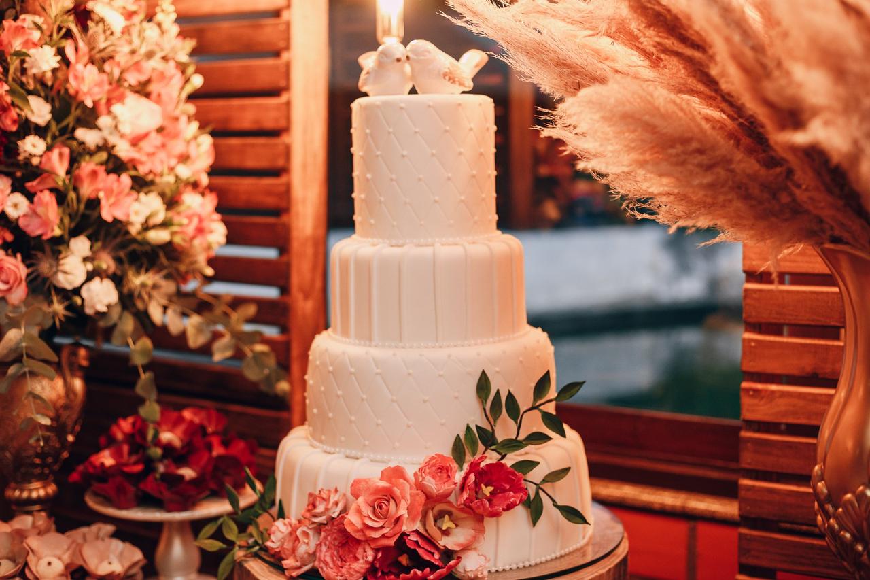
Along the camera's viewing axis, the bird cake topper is 1.5 m out.
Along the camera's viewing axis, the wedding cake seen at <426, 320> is 1.5 m out.
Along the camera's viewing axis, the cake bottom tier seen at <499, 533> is 1.5 m out.
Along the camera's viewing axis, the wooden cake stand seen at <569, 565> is 1.5 m out.
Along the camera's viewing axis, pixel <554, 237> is 2.3 m out.
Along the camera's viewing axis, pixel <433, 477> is 1.4 m out.
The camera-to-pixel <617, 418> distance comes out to 2.2 m.
